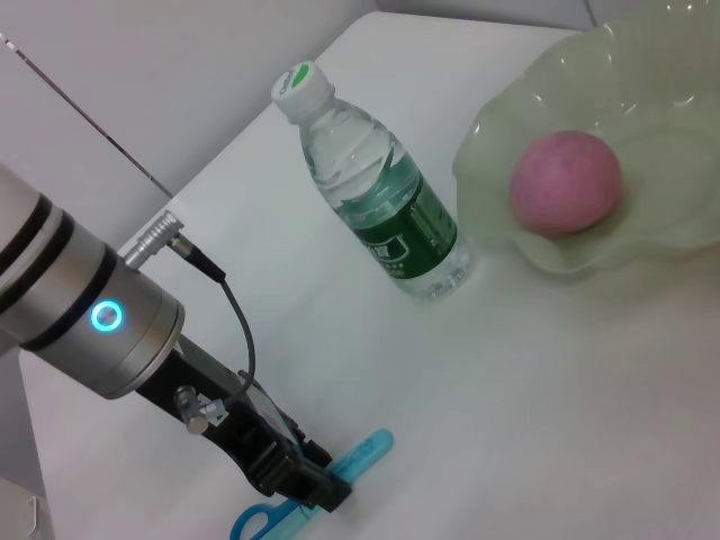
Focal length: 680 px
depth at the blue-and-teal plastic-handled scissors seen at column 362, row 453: 16 inches
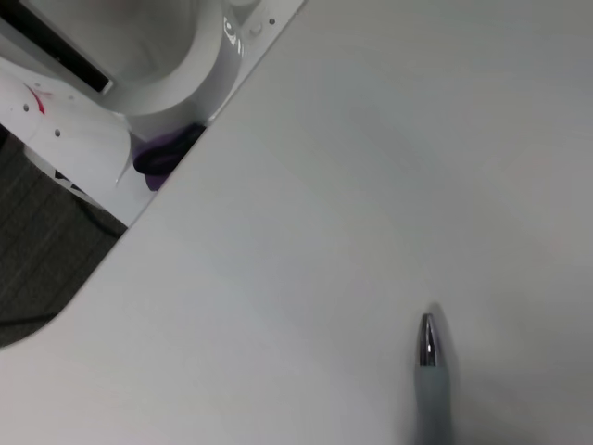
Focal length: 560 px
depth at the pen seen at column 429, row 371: 7 inches
